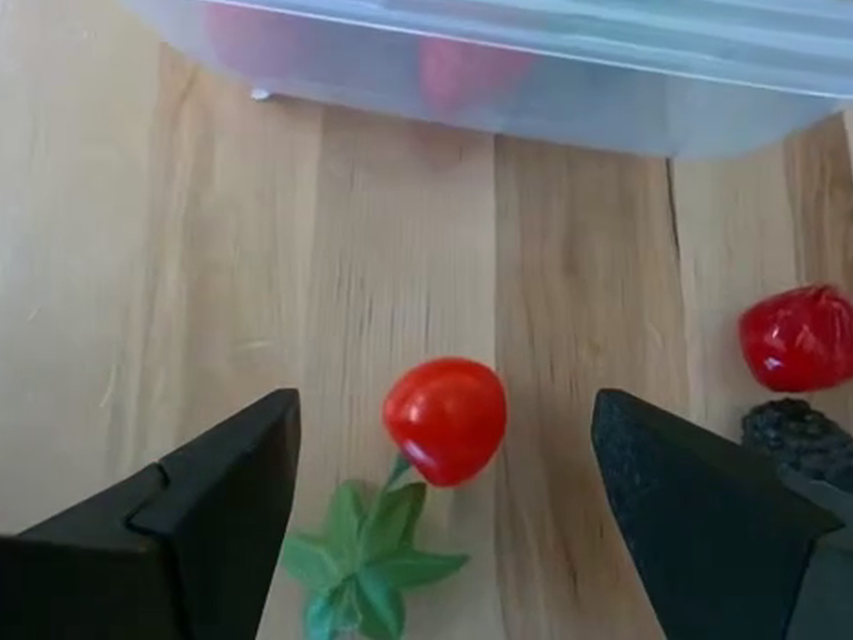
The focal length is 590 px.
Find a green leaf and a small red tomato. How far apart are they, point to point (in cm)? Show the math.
Green leaf: pixel (411, 567), depth ≈ 11.6 cm
Small red tomato: pixel (447, 400), depth ≈ 11.7 cm
Gap in the image plane ≈ 3.4 cm
Depth gap = 11.7 − 11.6 = 0.1 cm
Total distance = √(gap in the image plane² + depth gap²) = √(3.4² + 0.1²) = 3.4 cm
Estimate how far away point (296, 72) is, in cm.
13.3
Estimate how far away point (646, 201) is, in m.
0.144
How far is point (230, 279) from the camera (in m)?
0.143
